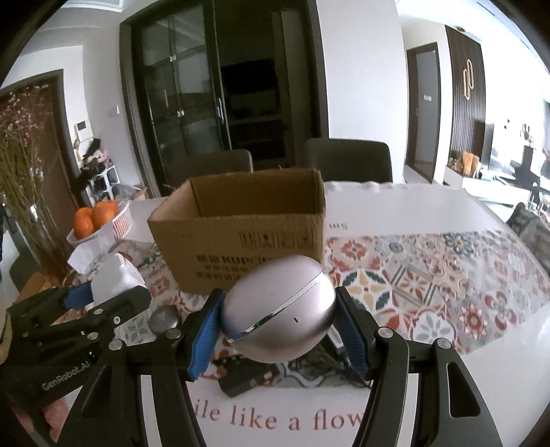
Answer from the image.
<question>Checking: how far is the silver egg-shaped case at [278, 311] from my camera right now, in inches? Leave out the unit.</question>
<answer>3.4</answer>
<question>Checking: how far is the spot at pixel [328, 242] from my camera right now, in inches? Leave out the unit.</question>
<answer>16.3</answer>
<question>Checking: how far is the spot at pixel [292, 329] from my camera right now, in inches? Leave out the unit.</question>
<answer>3.4</answer>
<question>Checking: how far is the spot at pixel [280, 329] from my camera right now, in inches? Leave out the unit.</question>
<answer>3.3</answer>
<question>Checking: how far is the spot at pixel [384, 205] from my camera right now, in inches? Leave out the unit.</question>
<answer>20.4</answer>
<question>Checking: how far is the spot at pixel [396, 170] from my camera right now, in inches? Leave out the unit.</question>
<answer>55.3</answer>
